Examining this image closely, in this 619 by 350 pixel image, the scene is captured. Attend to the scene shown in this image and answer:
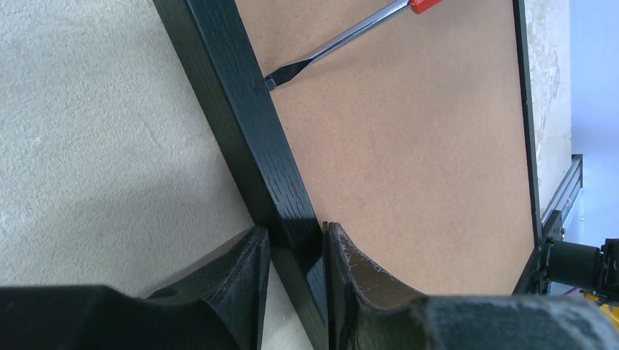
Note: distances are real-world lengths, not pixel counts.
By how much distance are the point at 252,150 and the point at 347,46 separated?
0.277 ft

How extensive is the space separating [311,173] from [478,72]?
0.204 metres

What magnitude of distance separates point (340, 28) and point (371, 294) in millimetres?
139

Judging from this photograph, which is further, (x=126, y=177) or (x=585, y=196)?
(x=585, y=196)

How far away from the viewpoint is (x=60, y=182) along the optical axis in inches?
4.10

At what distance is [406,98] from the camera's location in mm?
205

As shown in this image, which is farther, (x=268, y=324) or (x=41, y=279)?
(x=268, y=324)

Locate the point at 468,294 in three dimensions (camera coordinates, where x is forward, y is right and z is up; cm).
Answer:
(3.3, 1.7, -1.2)

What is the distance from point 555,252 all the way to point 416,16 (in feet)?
1.408

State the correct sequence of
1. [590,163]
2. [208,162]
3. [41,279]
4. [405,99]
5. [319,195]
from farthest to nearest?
[590,163] > [405,99] > [319,195] > [208,162] > [41,279]

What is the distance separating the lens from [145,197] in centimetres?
12.1

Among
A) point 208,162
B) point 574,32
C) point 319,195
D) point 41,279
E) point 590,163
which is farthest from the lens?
point 590,163

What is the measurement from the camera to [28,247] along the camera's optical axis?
10.0cm

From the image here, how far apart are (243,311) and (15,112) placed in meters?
0.094

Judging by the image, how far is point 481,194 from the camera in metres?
0.288

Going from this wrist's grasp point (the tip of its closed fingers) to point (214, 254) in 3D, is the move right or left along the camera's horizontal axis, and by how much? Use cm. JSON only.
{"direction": "left", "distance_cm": 3.7}

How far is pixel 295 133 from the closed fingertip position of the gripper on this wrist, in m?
0.046

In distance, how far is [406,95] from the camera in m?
0.204

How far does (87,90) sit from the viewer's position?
4.22 inches

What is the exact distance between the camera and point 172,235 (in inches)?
5.05

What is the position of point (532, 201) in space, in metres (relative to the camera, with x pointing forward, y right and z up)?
(0.386, 0.271, -0.029)

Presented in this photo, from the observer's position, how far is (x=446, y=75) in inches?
9.25

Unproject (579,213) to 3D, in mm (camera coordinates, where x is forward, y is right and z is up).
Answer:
(656, 561, -74)

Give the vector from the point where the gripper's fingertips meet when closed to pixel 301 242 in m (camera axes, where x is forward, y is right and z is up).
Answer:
(-0.006, 0.002, -0.004)

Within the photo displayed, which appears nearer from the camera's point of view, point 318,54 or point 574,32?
point 318,54

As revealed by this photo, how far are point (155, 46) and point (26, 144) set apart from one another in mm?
55

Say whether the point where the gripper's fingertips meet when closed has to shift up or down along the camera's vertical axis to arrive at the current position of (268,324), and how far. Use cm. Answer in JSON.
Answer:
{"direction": "down", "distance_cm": 5.1}
